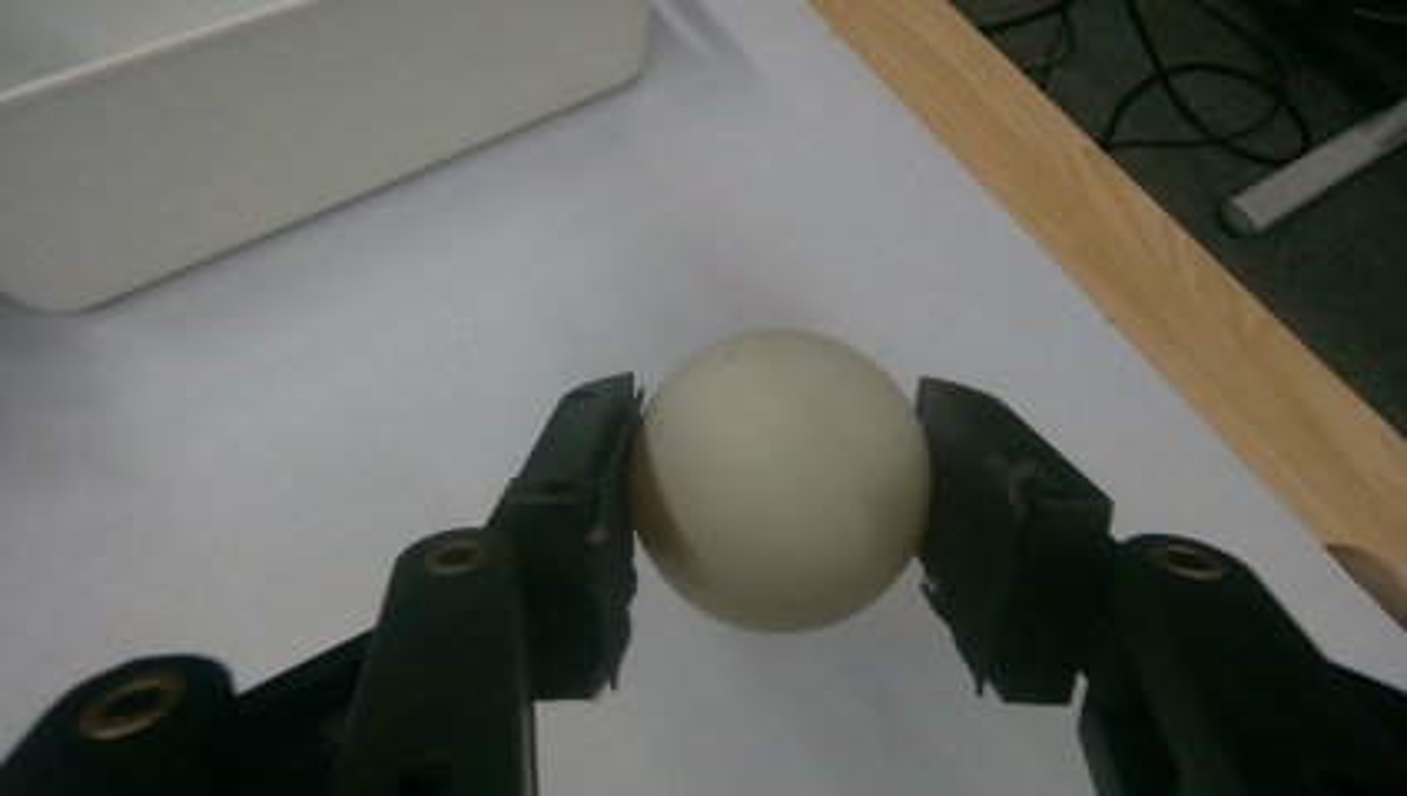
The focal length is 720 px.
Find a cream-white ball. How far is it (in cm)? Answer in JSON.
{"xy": [774, 479], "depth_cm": 8.2}
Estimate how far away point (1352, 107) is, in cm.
131.1
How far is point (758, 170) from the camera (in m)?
0.330
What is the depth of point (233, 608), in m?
0.234
